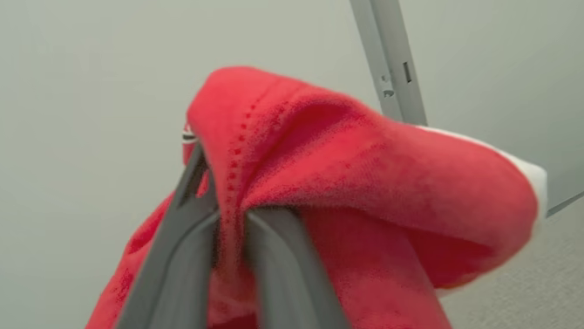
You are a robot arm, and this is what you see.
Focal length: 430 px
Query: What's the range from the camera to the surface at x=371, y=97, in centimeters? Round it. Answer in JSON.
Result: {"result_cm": 66}
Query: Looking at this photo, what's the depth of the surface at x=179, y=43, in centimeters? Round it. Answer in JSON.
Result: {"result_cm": 53}
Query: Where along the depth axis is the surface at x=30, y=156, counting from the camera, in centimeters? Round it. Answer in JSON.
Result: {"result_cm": 51}
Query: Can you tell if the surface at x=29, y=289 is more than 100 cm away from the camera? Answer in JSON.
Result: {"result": false}
